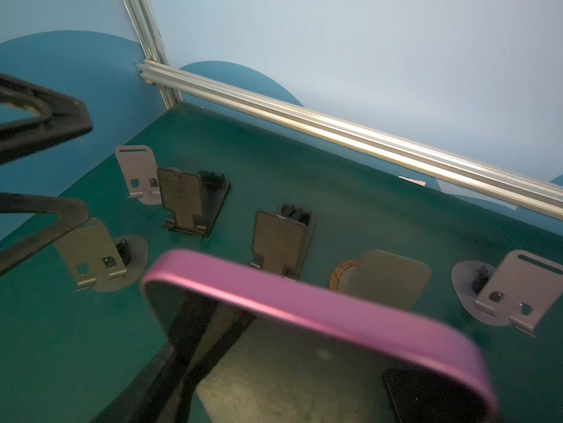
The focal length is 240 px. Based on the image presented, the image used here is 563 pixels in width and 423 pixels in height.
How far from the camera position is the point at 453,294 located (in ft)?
1.116

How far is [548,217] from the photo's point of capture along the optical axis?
1.273 feet

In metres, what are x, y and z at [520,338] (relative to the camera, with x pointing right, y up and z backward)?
(0.303, -0.150, -0.312)

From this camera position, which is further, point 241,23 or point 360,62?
point 241,23

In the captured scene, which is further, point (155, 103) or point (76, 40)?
point (155, 103)

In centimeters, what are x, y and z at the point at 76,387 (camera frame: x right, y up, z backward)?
(-23.6, -18.8, -28.7)

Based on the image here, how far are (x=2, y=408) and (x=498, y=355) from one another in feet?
1.879

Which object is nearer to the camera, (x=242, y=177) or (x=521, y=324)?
(x=521, y=324)

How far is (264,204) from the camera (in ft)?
1.391

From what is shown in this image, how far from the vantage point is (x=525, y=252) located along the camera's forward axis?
270mm

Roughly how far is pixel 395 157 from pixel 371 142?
0.045m

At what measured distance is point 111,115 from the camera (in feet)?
1.604

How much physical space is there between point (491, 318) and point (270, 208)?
0.342 metres

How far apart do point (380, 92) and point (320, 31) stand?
133 millimetres

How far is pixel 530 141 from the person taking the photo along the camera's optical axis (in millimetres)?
333

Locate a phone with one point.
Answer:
(326,314)

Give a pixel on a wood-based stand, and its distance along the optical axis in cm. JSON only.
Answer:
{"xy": [380, 279], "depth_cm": 25.7}

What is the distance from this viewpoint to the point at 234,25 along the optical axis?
0.412m

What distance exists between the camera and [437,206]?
422 mm
